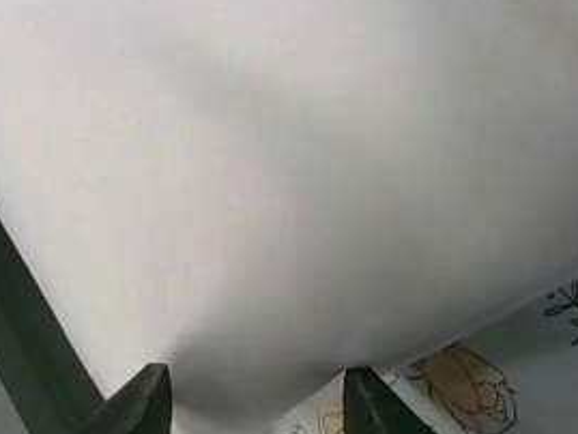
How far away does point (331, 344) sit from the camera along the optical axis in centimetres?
13.1

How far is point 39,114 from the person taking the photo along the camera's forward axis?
0.506ft

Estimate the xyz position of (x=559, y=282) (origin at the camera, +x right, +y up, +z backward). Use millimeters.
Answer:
(37, -9, -115)

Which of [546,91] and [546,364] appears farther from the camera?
[546,364]

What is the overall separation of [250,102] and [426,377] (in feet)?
0.196

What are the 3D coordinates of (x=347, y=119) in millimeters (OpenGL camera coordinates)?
(8, 13, -113)

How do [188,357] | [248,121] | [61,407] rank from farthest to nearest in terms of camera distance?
[61,407], [188,357], [248,121]

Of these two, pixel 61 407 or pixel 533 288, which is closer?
pixel 533 288

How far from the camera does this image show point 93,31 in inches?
5.56

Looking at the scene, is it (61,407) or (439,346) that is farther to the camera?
(61,407)

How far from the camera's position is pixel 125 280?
0.154m

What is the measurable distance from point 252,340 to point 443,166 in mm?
48

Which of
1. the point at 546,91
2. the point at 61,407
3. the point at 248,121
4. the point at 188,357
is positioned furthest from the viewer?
the point at 61,407

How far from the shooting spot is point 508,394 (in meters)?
0.135

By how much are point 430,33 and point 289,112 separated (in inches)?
0.99

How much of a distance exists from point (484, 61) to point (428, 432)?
0.154 feet

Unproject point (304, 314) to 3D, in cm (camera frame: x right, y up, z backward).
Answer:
(0.2, -1.5, -13.0)

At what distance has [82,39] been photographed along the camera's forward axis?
143mm

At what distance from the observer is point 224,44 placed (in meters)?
0.124

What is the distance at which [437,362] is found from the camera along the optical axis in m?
0.146

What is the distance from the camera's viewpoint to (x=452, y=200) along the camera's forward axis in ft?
0.353

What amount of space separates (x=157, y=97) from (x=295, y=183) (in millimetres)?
30
